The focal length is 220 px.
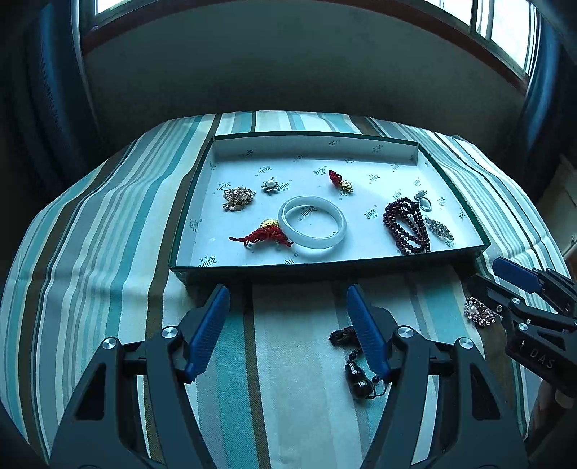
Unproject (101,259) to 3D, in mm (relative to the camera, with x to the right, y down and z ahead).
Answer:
(-219, 31, 188)

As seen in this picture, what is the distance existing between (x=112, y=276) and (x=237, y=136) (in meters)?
0.241

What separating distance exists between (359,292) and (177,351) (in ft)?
0.278

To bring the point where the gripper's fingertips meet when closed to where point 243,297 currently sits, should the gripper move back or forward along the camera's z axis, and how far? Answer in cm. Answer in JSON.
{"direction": "forward", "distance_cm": 4.7}

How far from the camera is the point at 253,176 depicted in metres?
0.275

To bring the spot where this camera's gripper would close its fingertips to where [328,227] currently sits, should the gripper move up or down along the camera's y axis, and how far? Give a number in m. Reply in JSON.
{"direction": "up", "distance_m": 0.041}

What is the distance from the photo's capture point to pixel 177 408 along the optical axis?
38mm

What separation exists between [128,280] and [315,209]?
21.5cm

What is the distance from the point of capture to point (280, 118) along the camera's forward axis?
0.410 meters

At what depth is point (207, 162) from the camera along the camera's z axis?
0.872 ft

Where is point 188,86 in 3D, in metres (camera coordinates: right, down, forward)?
(-0.325, -0.476, 0.549)

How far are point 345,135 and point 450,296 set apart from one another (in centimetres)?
25.5

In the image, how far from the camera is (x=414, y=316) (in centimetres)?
16.8

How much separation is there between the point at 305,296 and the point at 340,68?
70.6cm

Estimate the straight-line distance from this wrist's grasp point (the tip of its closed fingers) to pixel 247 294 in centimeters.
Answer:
6.3

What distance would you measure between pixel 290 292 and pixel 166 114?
0.762 m

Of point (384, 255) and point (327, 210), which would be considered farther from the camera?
point (327, 210)

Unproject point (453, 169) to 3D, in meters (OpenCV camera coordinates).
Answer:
(0.328, -0.127, 0.338)

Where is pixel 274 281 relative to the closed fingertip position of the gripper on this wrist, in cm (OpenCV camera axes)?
(-1.1, 0.5, 4.9)

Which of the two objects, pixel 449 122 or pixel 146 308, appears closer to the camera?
pixel 146 308

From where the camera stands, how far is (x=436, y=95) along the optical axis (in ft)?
1.958

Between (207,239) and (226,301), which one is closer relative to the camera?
(226,301)

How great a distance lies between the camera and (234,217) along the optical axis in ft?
0.761

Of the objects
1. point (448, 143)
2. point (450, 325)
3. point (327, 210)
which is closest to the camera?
point (450, 325)

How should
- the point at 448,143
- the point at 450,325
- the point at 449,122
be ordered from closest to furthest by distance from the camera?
the point at 450,325 → the point at 448,143 → the point at 449,122

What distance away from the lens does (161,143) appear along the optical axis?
1.238ft

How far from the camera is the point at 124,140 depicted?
0.637m
